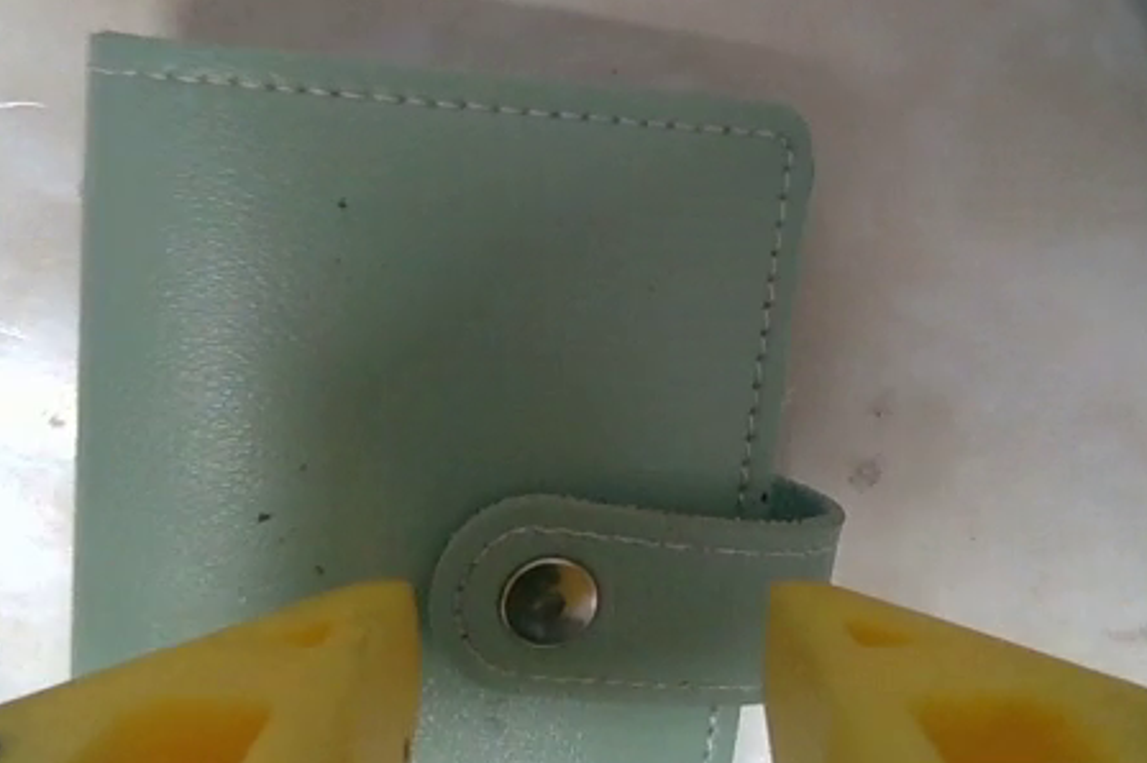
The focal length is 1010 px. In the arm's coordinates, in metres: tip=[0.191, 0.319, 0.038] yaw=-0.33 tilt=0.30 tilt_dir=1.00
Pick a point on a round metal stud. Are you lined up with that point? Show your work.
Round metal stud: at (549, 597)
Spot straight below the gripper: (588, 596)
Error right in the image ≈ -0.003 m
Error up in the image ≈ 0.000 m
Image right, in the arm's axes = (cos(yaw), sin(yaw)) = (cos(-0.33), sin(-0.33)) = (0.946, -0.324)
Image up, in the arm's axes = (-sin(yaw), cos(yaw)) = (0.324, 0.946)
Move = error right × image right + error up × image up = -0.003 × (0.946, -0.324) + 0.000 × (0.324, 0.946) = (-0.003, 0.001) m
Goal = tip + move = (0.191, 0.319) + (-0.003, 0.001) = (0.188, 0.320) m
Distance to move = √((-0.003)² + 0.001²) = 0.003 m
Lined up (within 0.02 m)? 0.003 < 0.02, so yes
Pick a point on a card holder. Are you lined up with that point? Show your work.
Card holder: at (410, 318)
Spot straight below the gripper: (588, 596)
Error right in the image ≈ -0.016 m
Error up in the image ≈ 0.028 m
Image right, in the arm's axes = (cos(yaw), sin(yaw)) = (cos(-0.33), sin(-0.33)) = (0.946, -0.324)
Image up, in the arm's axes = (-sin(yaw), cos(yaw)) = (0.324, 0.946)
Move = error right × image right + error up × image up = -0.016 × (0.946, -0.324) + 0.028 × (0.324, 0.946) = (-0.006, 0.032) m
Goal = tip + move = (0.191, 0.319) + (-0.006, 0.032) = (0.185, 0.351) m
Distance to move = √((-0.006)² + 0.032²) = 0.033 m
Lined up (within 0.02 m)? 0.033 ≥ 0.02, so no
